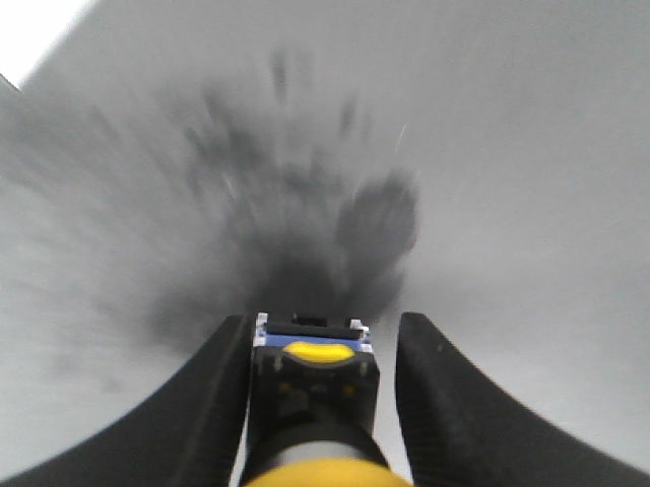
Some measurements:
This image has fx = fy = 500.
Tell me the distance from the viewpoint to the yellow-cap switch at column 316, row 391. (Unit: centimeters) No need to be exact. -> Roughly 10cm
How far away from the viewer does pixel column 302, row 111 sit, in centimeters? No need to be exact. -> Roughly 27cm
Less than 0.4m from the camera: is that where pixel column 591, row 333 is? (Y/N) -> Y
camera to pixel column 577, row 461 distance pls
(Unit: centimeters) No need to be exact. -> Roughly 6cm
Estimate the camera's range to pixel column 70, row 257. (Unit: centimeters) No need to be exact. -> Roughly 24cm
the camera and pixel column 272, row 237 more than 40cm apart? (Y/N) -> N
